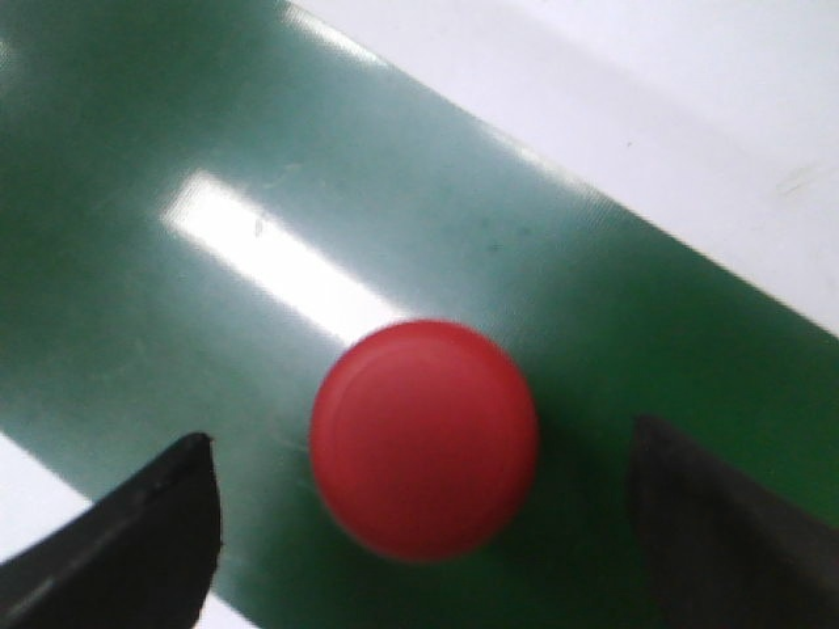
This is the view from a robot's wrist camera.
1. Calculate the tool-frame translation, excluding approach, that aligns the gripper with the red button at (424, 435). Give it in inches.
left: 0.1 / up: 0.3
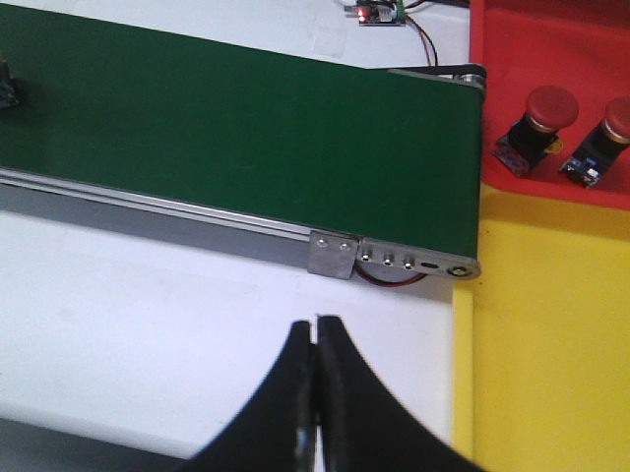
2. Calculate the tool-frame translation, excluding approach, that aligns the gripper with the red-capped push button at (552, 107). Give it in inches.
right: 6.8 / up: 1.0
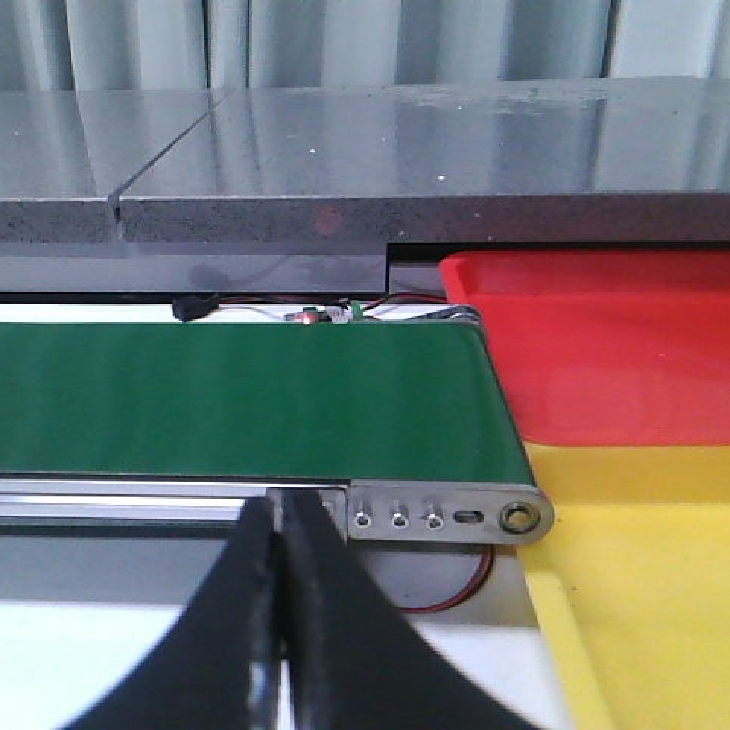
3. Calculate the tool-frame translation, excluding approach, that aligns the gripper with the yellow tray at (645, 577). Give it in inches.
right: 6.5 / down: 5.8
